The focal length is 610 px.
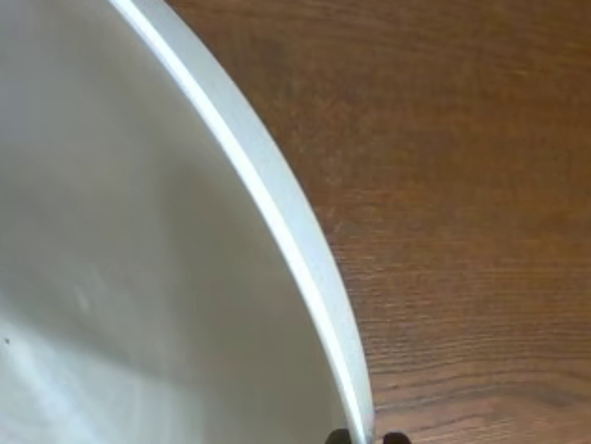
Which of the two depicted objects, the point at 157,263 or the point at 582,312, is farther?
the point at 582,312

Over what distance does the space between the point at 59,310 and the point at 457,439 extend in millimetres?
190

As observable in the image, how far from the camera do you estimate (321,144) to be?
25.7 cm

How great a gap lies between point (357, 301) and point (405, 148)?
7.3cm

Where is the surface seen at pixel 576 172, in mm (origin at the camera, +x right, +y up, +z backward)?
(149, 26, -310)

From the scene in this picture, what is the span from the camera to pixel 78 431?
0.453 feet

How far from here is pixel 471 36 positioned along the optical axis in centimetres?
29.7

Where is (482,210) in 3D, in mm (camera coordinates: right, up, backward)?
(89, 5, -283)

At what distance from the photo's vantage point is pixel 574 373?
0.949 ft

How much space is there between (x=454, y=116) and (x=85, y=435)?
21.3cm

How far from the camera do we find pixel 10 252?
0.131 meters

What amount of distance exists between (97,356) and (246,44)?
15.7 cm

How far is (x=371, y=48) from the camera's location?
0.274m

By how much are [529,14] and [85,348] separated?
0.927 feet

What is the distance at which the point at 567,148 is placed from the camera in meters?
0.310

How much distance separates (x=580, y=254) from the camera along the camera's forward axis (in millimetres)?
302

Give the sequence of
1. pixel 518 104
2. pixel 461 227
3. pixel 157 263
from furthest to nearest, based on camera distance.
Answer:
pixel 518 104
pixel 461 227
pixel 157 263

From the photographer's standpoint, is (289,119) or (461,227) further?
(461,227)

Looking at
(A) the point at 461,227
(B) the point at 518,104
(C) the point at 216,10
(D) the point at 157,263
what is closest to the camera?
(D) the point at 157,263

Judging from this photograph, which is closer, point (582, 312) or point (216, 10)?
point (216, 10)

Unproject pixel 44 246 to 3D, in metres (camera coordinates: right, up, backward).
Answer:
(-0.050, -0.005, -0.128)

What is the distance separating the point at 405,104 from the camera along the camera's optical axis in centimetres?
27.6

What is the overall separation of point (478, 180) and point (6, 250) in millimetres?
213
